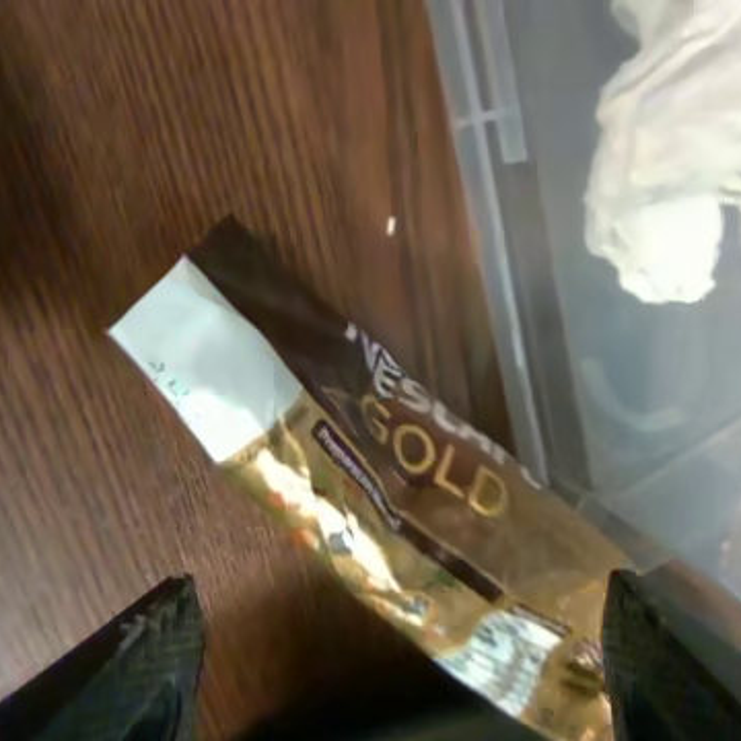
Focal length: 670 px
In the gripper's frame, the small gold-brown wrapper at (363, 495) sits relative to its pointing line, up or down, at 0.008 m up.
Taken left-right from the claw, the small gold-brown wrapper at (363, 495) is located 0.006 m left.
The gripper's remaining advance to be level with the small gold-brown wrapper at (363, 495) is 0.016 m.
